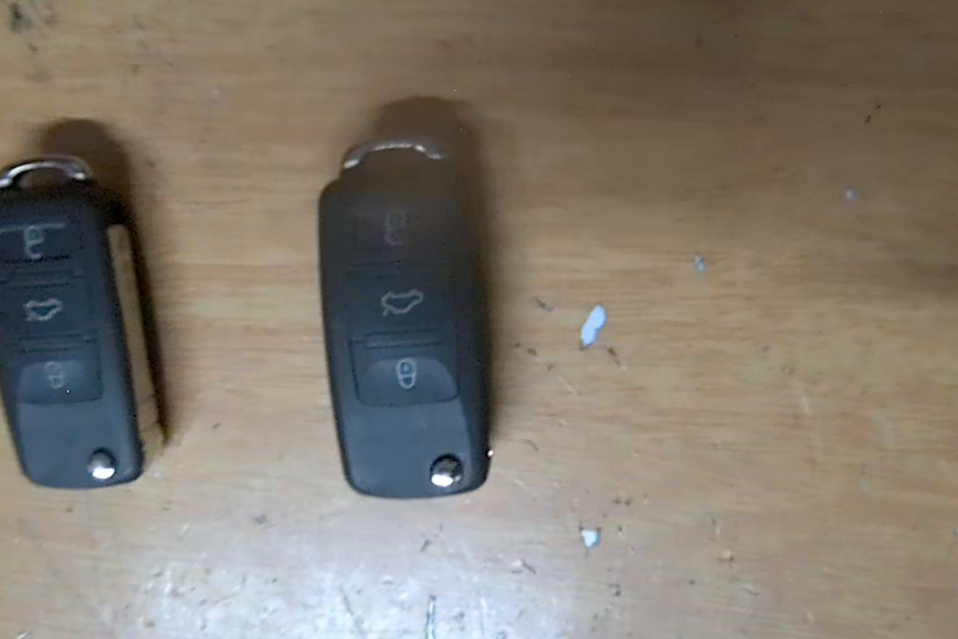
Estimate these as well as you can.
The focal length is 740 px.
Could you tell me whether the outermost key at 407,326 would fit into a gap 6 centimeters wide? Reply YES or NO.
YES.
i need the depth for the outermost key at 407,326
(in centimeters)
It's about 14.5 centimeters away.
